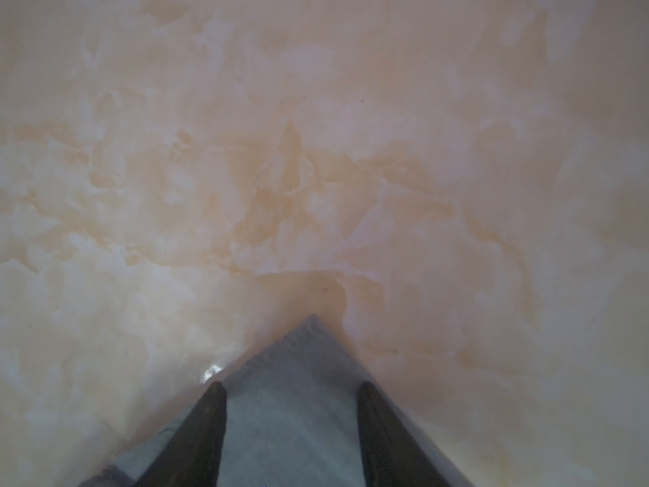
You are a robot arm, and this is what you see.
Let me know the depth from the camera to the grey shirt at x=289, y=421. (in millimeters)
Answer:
The grey shirt at x=289, y=421 sits about 103 mm away.
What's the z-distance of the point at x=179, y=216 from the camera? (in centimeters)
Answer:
Approximately 10.5 cm.
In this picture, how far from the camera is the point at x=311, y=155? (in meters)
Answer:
Its depth is about 0.098 m.
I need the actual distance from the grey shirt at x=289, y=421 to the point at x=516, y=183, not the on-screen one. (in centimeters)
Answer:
Just about 10.8 cm.
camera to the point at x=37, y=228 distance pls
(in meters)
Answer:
About 0.114 m.
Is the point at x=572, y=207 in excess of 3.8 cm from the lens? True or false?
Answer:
true
